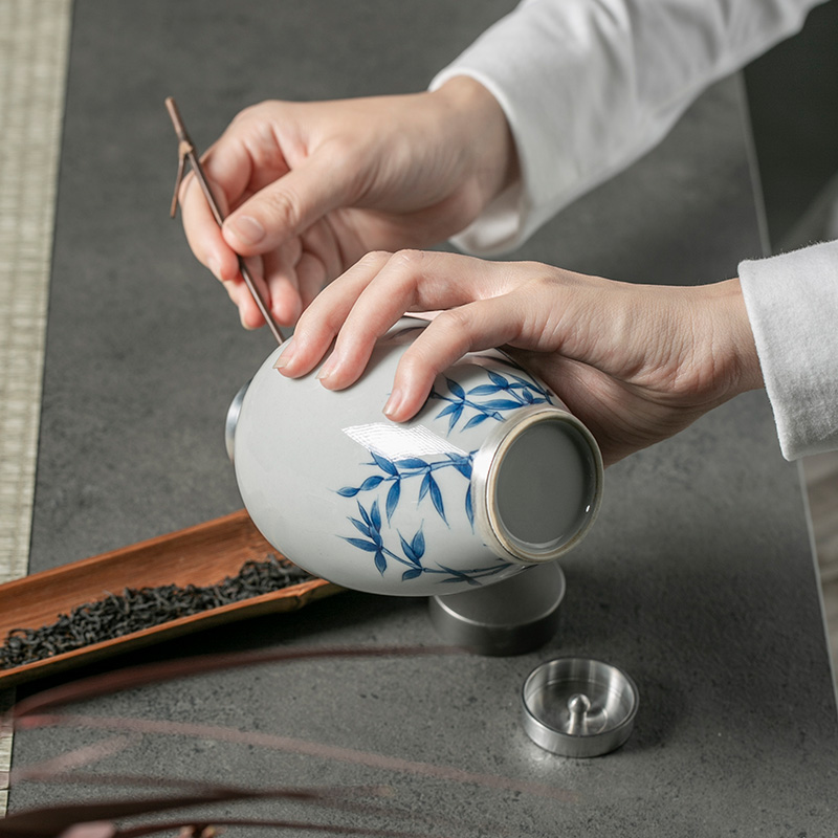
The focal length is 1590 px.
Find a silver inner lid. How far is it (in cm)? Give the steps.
Location: (578, 706)
Edges: (522, 703), (636, 710)
Size in pixels = sqrt((636 - 522)^2 + (710 - 703)^2) = 114 px
Actual size: about 4.5 cm
Distance = focal length * actual size / size in pixels = 1590 * 4.5 / 114 = 62.8 cm
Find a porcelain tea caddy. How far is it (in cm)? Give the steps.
Location: (415, 472)
Edges: (233, 460), (600, 485)
Size in pixels = sqrt((600 - 233)^2 + (485 - 460)^2) = 368 px
Actual size: about 12.1 cm
Distance = focal length * actual size / size in pixels = 1590 * 12.1 / 368 = 52.3 cm
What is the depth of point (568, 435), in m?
0.524
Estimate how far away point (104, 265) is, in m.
0.884
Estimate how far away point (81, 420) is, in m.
0.771
